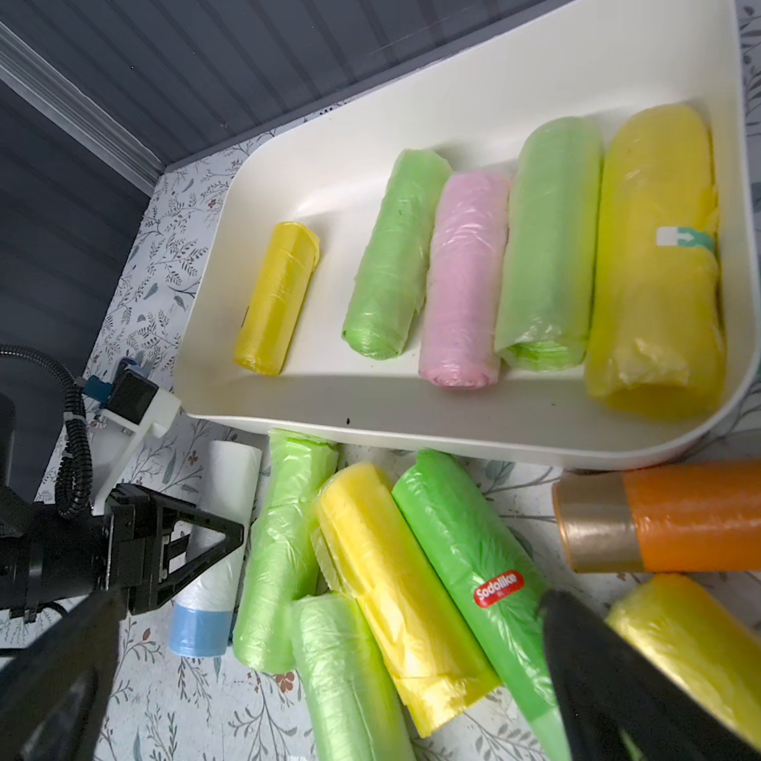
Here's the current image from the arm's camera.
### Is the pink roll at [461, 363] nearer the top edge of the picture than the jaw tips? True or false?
true

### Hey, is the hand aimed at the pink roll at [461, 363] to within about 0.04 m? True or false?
false

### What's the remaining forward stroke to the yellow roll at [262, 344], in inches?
around 10.8 in

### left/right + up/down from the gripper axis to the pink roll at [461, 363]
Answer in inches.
right: 2.9 in; down: 0.8 in

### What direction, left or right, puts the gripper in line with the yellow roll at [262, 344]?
left

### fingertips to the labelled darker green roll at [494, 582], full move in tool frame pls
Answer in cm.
right: 7.8 cm; down: 9.2 cm; forward: 8.3 cm

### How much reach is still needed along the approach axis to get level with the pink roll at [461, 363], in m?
around 0.168 m

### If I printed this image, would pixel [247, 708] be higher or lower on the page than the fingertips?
lower

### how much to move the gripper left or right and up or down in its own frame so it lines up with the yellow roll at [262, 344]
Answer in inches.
left: 2.5 in; down: 2.2 in

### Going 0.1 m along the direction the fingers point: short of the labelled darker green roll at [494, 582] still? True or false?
false

